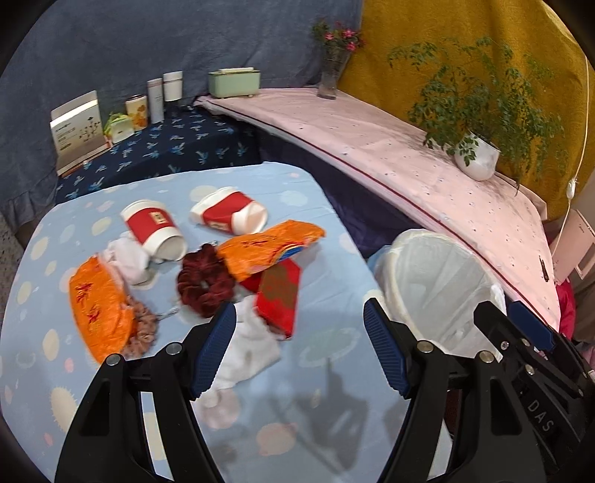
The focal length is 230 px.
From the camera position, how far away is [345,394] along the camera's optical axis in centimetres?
18.6

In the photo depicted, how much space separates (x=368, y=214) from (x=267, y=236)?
1.553 ft

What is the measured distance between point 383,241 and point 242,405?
61.9 centimetres

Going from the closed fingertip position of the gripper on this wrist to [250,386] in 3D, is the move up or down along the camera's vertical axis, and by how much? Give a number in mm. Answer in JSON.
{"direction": "down", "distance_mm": 103}

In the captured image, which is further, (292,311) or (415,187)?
(415,187)

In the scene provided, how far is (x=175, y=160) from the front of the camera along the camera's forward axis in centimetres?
56.8

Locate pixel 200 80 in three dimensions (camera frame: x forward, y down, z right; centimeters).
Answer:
(72.3, -68.1, -41.1)

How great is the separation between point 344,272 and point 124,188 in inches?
17.34

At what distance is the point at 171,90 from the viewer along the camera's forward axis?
654mm

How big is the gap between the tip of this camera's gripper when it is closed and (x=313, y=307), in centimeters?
12.8

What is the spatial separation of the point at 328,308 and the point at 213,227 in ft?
0.600

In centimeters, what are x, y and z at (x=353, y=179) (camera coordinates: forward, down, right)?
(45.6, -12.8, 11.5)

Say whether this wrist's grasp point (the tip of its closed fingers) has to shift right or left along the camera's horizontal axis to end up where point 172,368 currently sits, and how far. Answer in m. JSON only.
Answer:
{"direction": "left", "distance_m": 0.043}

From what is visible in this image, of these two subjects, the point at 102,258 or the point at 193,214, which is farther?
the point at 193,214

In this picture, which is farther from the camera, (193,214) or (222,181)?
(222,181)

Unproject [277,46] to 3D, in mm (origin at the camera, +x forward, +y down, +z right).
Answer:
(777, -913, -96)

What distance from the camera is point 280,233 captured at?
0.295 metres

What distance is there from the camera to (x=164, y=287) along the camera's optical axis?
238 mm

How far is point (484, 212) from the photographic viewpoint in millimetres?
424

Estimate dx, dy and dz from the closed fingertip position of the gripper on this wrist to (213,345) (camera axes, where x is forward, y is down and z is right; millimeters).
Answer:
(-50, 7, -34)

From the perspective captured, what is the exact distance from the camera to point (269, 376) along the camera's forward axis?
0.192 meters

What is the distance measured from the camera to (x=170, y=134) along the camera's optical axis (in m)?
0.622

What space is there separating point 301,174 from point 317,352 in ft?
1.142

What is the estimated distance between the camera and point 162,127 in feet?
2.167

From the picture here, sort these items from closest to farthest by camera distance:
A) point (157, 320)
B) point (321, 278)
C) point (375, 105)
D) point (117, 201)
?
point (157, 320) < point (321, 278) < point (117, 201) < point (375, 105)

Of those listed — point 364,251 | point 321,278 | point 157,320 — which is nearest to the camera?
point 157,320

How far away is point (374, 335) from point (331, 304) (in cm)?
16.3
